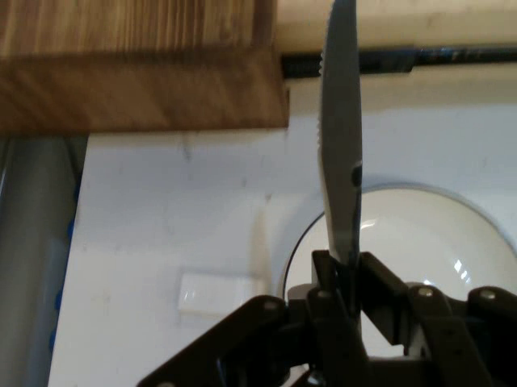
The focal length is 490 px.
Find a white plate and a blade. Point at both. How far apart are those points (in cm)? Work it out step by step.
White plate: pixel (431, 239), depth ≈ 40.0 cm
Blade: pixel (340, 114), depth ≈ 15.2 cm
Difference in the image plane ≈ 13.1 cm
Depth difference = 40.0 - 15.2 = 24.8 cm
Straight-line distance = √(difference in the image plane² + depth difference²) = √(13.1² + 24.8²) = 28.0 cm
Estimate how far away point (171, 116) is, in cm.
44.7
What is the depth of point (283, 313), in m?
0.130
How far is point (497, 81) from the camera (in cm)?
43.9
